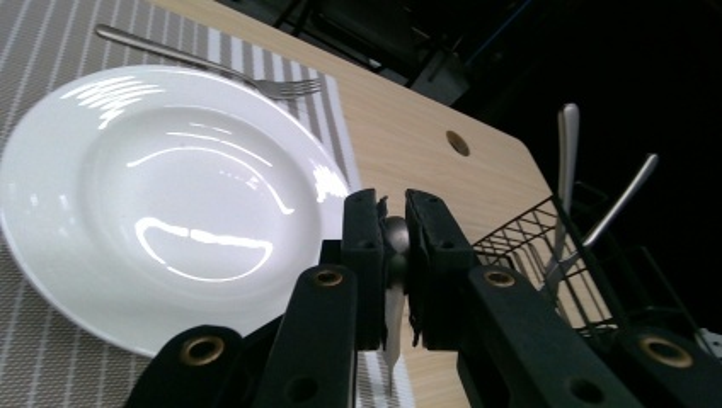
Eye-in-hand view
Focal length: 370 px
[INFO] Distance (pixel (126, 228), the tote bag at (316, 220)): no tote bag in this image
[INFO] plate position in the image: (171, 196)
